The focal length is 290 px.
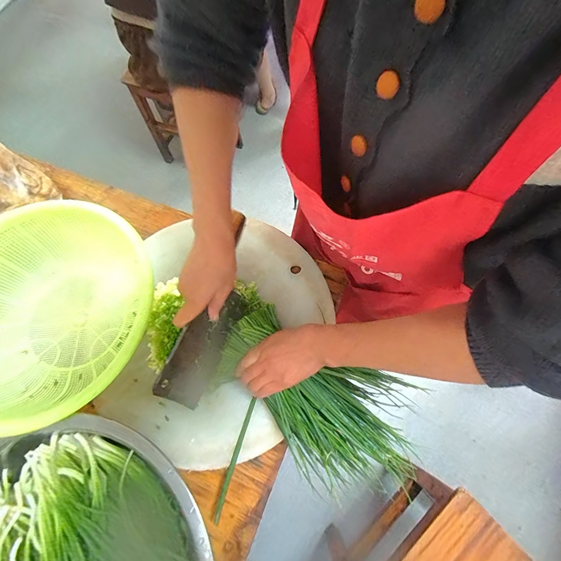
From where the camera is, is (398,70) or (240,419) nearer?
(398,70)

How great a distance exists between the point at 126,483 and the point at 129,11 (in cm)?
131.5

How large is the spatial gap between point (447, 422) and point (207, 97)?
1280mm

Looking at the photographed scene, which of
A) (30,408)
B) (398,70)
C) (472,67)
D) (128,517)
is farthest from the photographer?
(30,408)

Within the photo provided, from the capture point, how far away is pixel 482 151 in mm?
152

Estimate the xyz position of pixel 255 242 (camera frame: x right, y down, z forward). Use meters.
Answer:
(-0.046, -0.068, 0.533)

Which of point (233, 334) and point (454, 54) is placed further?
point (233, 334)

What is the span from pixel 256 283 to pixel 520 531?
133.0cm

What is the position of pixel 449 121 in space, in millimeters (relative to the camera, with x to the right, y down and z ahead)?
(90, -85, 158)

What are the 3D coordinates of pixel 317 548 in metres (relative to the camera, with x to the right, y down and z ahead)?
(0.128, 0.927, 1.018)

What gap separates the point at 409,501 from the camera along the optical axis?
2.724 ft

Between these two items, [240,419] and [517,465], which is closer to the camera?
[240,419]

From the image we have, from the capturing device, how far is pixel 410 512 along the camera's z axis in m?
0.802

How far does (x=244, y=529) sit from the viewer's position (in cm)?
41.0

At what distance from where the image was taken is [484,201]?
16.9 centimetres

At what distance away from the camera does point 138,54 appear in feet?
3.562

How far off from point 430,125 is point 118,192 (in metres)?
0.631

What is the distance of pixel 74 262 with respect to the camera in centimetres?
53.2

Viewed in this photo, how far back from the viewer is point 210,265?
0.349 m

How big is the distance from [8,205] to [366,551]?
1155mm

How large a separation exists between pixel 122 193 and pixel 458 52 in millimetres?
639

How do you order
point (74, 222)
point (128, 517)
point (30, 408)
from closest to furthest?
point (128, 517)
point (30, 408)
point (74, 222)

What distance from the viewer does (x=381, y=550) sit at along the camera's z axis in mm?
784
